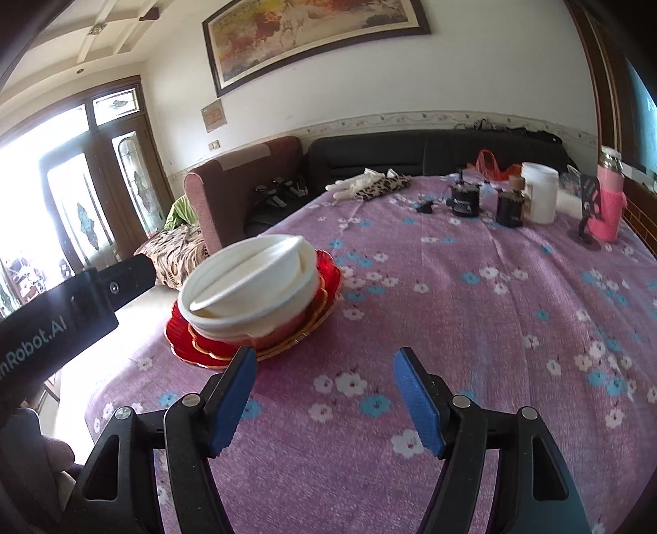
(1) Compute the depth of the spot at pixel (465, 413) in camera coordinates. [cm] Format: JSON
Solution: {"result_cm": 6.8}
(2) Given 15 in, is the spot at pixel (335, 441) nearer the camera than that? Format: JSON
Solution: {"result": true}
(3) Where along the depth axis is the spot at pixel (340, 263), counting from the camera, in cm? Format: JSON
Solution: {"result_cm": 36.1}
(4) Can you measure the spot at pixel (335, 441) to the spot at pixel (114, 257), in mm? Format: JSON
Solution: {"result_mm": 3254}
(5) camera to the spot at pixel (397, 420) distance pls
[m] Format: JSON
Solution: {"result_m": 0.164}
